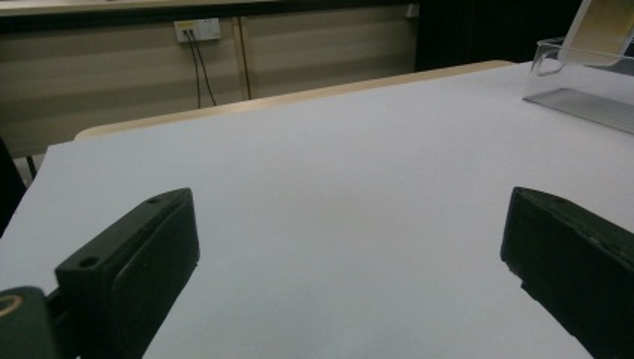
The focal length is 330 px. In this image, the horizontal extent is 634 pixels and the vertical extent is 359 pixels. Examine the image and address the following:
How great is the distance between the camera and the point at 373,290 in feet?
0.61

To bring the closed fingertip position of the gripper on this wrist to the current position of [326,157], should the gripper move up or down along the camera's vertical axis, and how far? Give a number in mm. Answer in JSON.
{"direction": "up", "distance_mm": 29}

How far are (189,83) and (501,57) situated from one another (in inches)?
49.95

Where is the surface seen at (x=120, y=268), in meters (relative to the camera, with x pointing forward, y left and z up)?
(0.061, 0.037, -0.017)

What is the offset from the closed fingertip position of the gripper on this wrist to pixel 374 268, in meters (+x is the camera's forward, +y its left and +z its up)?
(0.087, -0.026, -0.047)

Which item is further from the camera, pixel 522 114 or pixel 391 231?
pixel 522 114

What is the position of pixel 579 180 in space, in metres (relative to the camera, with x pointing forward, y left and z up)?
(0.273, -0.222, 0.000)

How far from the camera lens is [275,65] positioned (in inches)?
60.21

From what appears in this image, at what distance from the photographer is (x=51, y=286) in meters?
0.20

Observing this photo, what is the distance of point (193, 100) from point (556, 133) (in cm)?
136.8

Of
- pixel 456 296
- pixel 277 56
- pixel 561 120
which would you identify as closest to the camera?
pixel 456 296

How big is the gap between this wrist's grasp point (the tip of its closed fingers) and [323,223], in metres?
0.12

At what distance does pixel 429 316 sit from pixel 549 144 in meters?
0.26

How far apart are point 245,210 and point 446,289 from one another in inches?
5.94

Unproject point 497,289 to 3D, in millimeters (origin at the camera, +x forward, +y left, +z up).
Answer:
(184, -102, -63)

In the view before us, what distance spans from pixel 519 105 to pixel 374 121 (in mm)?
199

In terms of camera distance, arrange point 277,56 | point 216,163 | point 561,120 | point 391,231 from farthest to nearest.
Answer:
point 277,56
point 561,120
point 216,163
point 391,231

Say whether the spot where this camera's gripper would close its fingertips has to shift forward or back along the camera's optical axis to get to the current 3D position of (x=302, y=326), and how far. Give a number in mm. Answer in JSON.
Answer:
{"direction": "forward", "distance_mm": 56}

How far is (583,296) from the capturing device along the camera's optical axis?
69 mm

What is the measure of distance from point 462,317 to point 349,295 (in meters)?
0.06

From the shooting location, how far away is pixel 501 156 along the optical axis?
0.31 metres

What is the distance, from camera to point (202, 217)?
24.6 cm

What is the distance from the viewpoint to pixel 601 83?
0.35 metres

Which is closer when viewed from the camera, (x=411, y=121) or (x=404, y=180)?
(x=404, y=180)

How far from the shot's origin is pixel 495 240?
0.22 metres

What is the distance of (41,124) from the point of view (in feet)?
3.95
